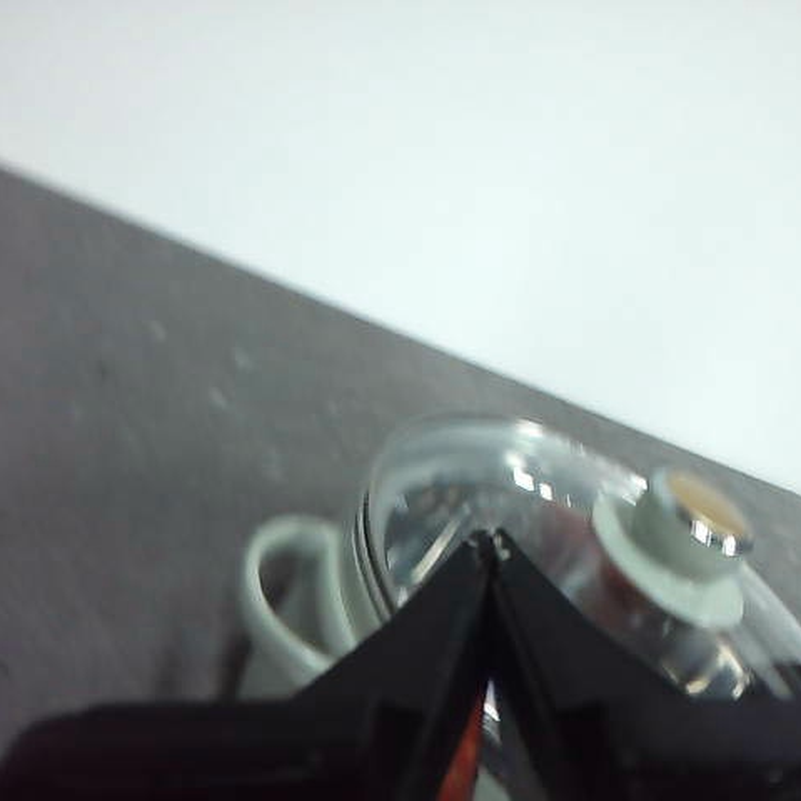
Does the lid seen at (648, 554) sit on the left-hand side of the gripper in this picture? no
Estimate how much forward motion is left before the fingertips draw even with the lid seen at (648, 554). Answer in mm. I'd say 142 millimetres.
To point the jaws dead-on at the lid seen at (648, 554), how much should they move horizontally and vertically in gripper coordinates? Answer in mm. Go 63 millimetres to the right and 89 millimetres down.
